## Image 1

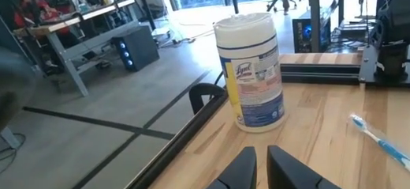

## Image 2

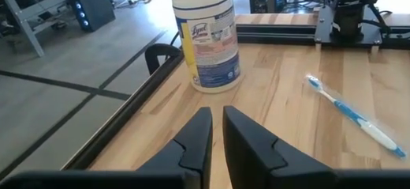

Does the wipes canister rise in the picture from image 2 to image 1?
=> no
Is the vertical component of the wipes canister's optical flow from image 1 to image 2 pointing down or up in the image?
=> up
